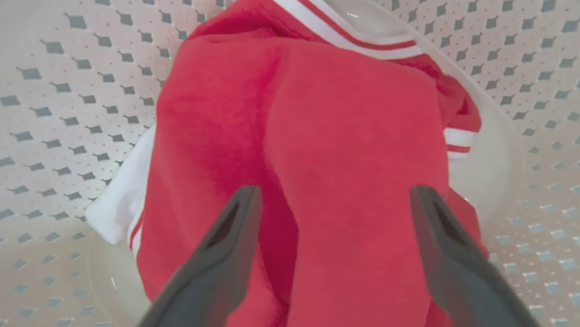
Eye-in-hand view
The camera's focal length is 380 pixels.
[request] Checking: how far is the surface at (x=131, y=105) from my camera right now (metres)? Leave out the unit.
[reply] 0.225
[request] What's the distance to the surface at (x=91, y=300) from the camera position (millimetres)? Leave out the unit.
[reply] 249
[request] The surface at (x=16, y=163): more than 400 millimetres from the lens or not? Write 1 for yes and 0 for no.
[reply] 0
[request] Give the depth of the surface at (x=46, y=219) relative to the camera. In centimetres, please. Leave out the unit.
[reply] 23.0
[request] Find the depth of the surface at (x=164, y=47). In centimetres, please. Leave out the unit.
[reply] 21.0
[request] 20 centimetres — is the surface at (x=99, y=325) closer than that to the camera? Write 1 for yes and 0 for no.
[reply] 0
